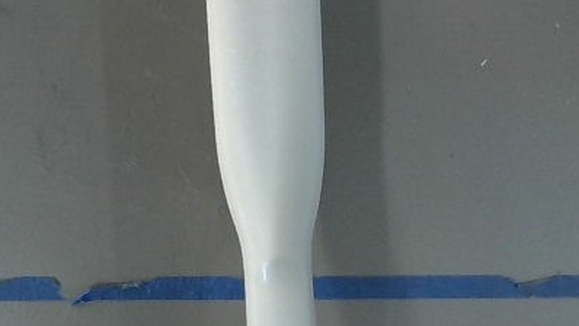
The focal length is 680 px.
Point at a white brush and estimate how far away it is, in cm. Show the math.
Position in the image: (268, 70)
Edge pixels: (215, 143), (324, 138)
Size in pixels = sqrt((324 - 215)^2 + (143 - 138)^2) = 109 px
Physical size: about 3.8 cm
Distance from the camera = focal length * physical size / size in pixels = 680 * 3.8 / 109 = 23.7 cm
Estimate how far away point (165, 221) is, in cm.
28.0
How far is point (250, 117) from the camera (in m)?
0.228
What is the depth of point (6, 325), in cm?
27.8
